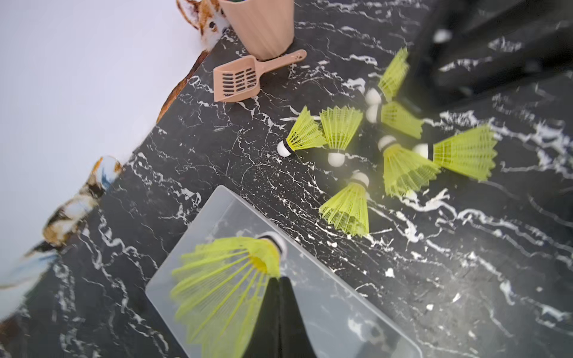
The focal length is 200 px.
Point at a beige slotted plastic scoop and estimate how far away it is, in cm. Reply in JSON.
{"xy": [237, 75], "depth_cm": 43.3}
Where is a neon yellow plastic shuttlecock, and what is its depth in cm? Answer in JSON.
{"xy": [345, 210], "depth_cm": 27.8}
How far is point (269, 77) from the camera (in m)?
0.413
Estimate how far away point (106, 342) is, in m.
0.320
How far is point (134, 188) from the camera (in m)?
0.407
